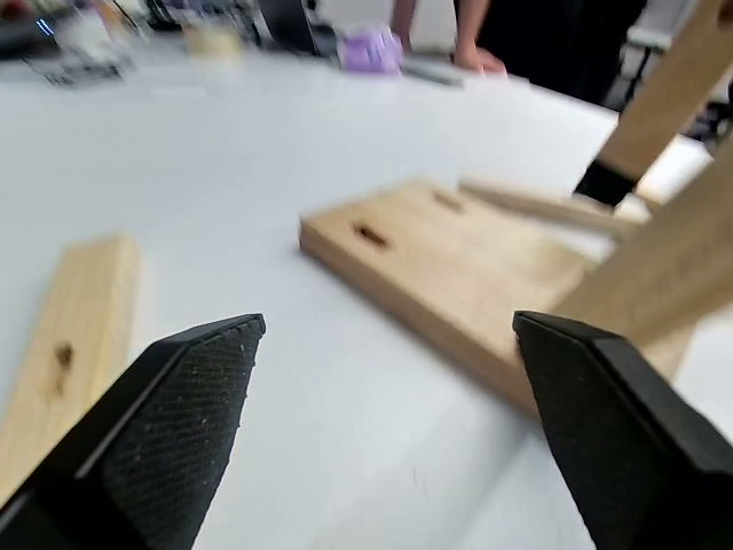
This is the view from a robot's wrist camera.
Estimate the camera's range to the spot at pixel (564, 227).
31.7 centimetres.
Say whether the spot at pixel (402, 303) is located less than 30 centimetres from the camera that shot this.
Yes.
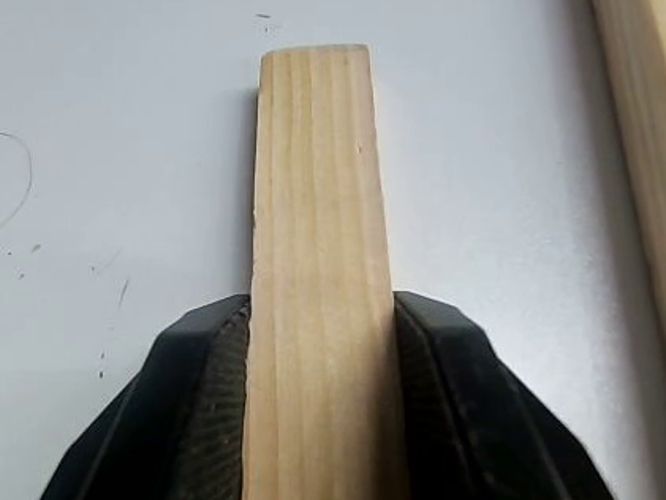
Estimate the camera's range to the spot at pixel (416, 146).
11.0 centimetres.
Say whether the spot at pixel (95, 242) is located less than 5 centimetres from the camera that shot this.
No.
